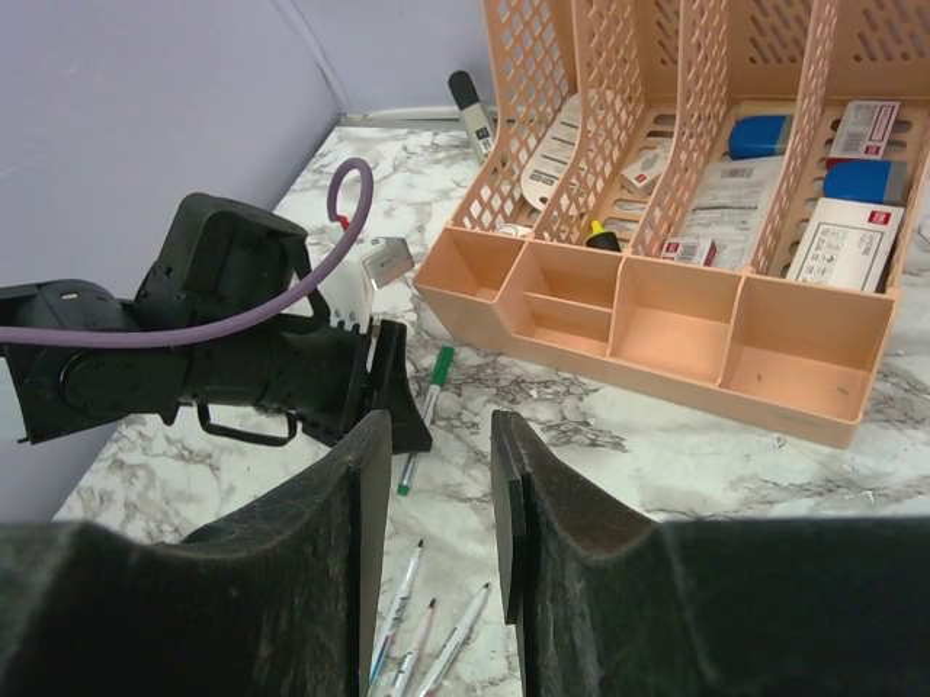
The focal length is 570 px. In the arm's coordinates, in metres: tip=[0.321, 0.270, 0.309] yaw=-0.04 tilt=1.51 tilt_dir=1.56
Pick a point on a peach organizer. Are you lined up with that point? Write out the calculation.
Peach organizer: at (747, 344)
Going straight down, the gripper lands at: (616, 620)
Error right in the image ≈ 0.129 m
Error up in the image ≈ 0.178 m
Image right, in the arm's axes = (cos(yaw), sin(yaw)) = (cos(-0.04), sin(-0.04)) = (0.999, -0.040)
Image up, in the arm's axes = (-sin(yaw), cos(yaw)) = (0.040, 0.999)
Move = error right × image right + error up × image up = 0.129 × (0.999, -0.040) + 0.178 × (0.040, 0.999) = (0.136, 0.173) m
New position = tip + move = (0.321, 0.270) + (0.136, 0.173) = (0.457, 0.443) m
Distance to move = √(0.136² + 0.173²) = 0.220 m
Lined up (within 0.02 m)? 0.220 ≥ 0.02, so no
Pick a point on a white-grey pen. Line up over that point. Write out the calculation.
White-grey pen: at (451, 649)
Going straight down, the gripper lands at: (616, 620)
Error right in the image ≈ -0.116 m
Error up in the image ≈ -0.011 m
Image right, in the arm's axes = (cos(yaw), sin(yaw)) = (cos(-0.04), sin(-0.04)) = (0.999, -0.040)
Image up, in the arm's axes = (-sin(yaw), cos(yaw)) = (0.040, 0.999)
Move = error right × image right + error up × image up = -0.116 × (0.999, -0.040) + (-0.011) × (0.040, 0.999) = (-0.116, -0.006) m
New position = tip + move = (0.321, 0.270) + (-0.116, -0.006) = (0.205, 0.264) m
Distance to move = √((-0.116)² + (-0.006)²) = 0.116 m
Lined up already (within 0.02 m)? 0.116 ≥ 0.02, so no
